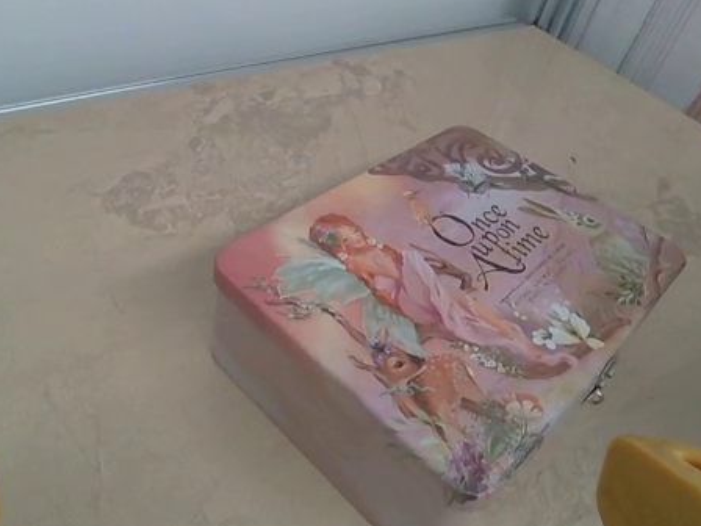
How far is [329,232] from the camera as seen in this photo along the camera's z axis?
0.35 m

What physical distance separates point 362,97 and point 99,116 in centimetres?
26.7

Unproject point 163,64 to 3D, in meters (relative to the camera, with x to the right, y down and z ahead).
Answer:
(-0.213, -0.226, 0.672)

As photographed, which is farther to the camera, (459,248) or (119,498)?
(459,248)

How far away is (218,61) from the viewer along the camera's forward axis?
0.71 m

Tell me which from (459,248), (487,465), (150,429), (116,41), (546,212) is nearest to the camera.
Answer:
(487,465)

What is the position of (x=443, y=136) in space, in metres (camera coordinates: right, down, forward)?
(0.067, -0.091, 0.449)

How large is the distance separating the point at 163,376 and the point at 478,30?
664 mm

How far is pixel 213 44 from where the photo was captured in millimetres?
694

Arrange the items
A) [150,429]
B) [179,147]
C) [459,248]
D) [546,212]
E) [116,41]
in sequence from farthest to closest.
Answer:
1. [116,41]
2. [179,147]
3. [546,212]
4. [459,248]
5. [150,429]

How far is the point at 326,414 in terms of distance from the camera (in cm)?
30.5

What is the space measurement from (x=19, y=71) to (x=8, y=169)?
18.0 cm

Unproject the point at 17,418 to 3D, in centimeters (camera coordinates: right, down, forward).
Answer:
(-18.4, 8.7, 32.2)

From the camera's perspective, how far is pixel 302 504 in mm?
326

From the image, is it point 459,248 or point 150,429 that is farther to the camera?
point 459,248

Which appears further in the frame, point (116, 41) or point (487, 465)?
point (116, 41)

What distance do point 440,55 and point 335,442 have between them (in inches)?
22.29

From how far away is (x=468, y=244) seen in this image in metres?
0.37

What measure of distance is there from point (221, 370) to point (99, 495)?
0.10 m

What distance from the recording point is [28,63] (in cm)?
58.0

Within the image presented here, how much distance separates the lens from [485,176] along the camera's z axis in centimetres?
42.4

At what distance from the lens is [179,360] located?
37.1cm

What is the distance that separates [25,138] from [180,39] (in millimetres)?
242
